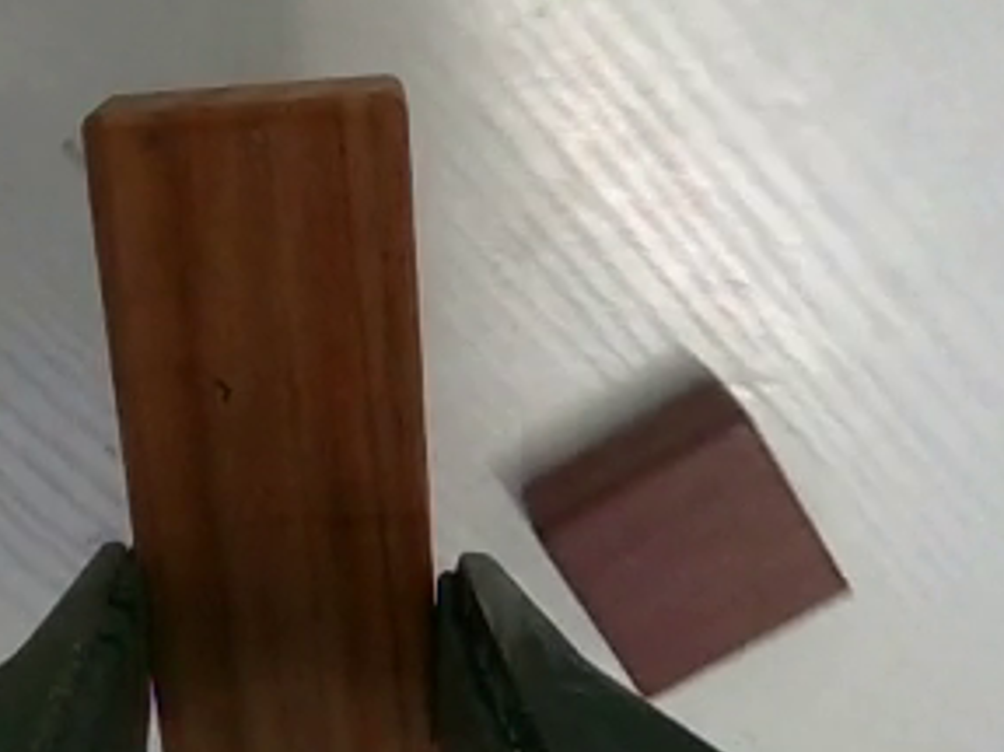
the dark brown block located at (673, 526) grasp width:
1 inch
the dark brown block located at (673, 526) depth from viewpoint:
7 inches
